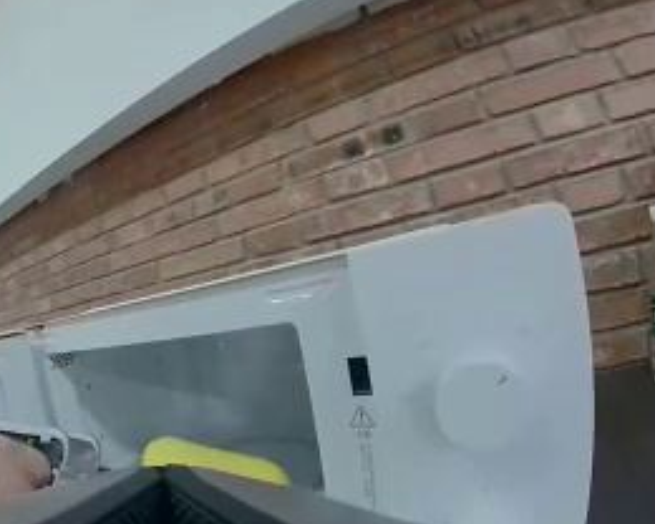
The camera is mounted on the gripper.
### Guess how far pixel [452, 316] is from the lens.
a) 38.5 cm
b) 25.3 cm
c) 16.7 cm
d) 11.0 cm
c

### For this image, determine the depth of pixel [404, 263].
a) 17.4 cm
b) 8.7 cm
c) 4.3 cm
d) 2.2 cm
a

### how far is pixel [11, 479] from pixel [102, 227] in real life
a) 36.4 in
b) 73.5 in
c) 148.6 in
a

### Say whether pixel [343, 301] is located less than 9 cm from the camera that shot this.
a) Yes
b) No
b

